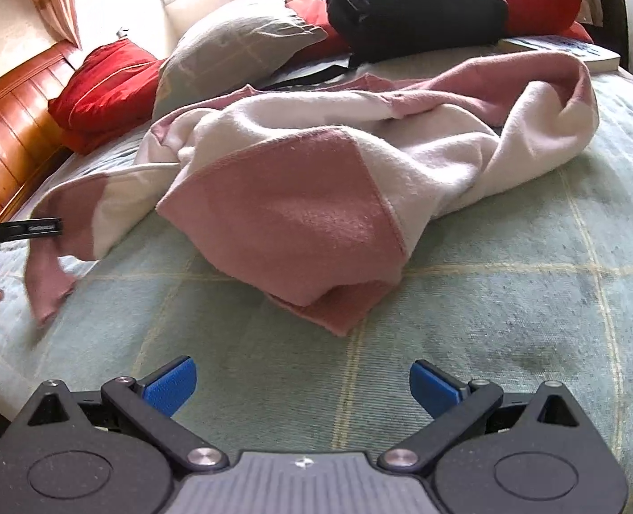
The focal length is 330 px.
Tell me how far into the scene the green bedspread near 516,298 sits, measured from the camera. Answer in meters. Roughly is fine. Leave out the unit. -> 0.17
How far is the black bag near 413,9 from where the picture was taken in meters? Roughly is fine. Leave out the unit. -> 0.44
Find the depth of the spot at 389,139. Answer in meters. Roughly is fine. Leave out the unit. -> 0.25
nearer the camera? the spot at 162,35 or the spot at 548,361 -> spot at 548,361
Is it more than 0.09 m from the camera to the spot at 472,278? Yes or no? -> Yes.
